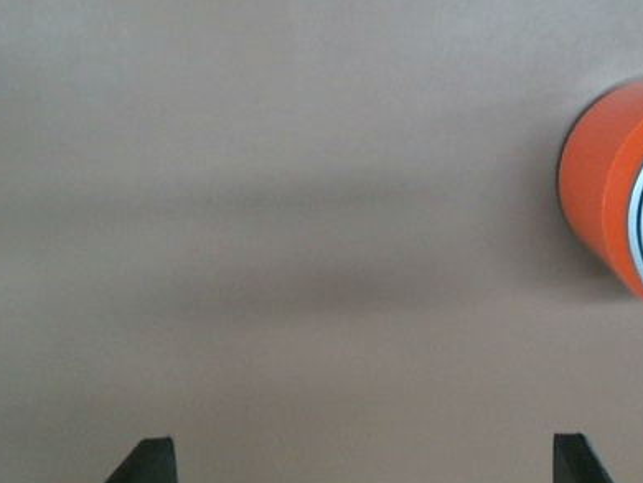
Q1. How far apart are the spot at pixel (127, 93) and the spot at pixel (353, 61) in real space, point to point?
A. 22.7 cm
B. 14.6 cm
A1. A. 22.7 cm

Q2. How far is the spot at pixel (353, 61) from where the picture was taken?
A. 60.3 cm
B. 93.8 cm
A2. A. 60.3 cm

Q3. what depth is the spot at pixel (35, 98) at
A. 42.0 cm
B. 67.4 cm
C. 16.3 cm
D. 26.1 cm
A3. B. 67.4 cm

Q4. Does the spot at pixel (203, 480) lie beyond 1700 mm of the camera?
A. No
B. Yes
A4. A. No

